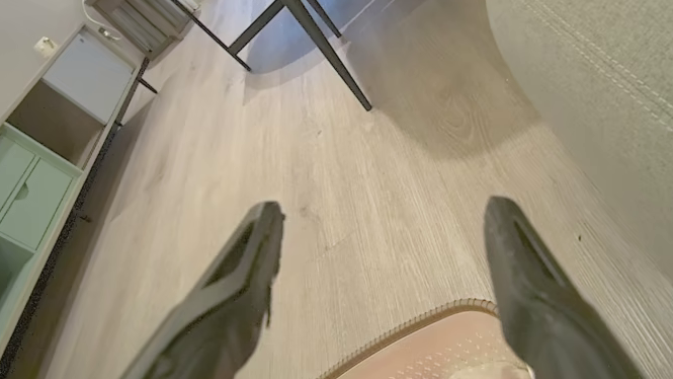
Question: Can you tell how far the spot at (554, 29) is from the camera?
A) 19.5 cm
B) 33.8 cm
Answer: B

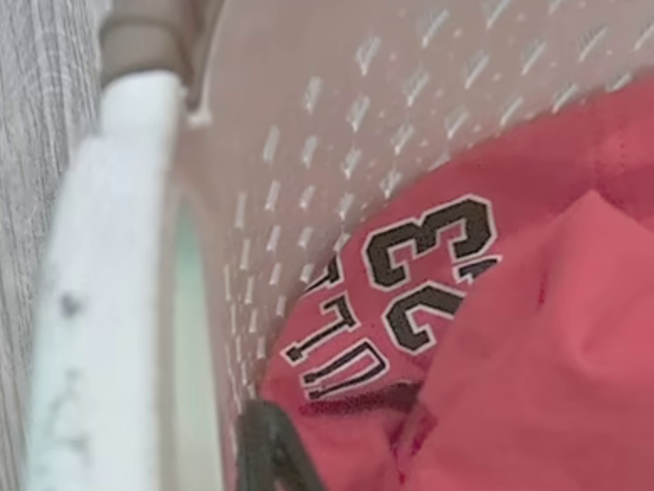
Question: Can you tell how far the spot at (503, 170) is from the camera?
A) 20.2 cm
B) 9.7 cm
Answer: A

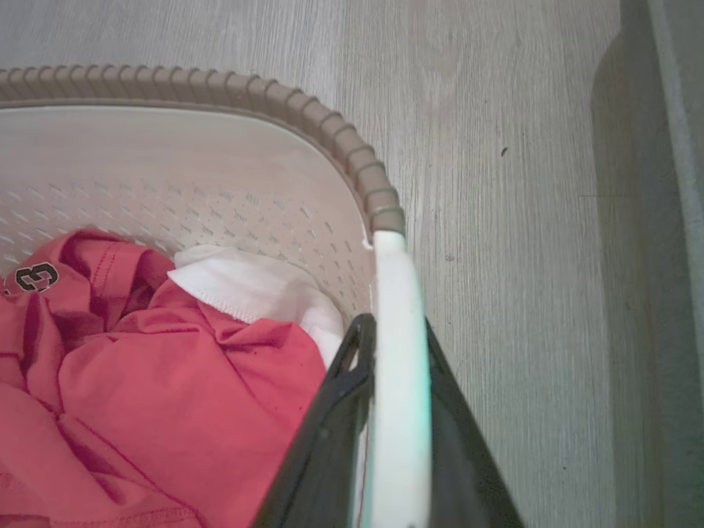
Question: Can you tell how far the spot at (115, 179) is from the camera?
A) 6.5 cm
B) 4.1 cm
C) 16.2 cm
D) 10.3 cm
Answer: C

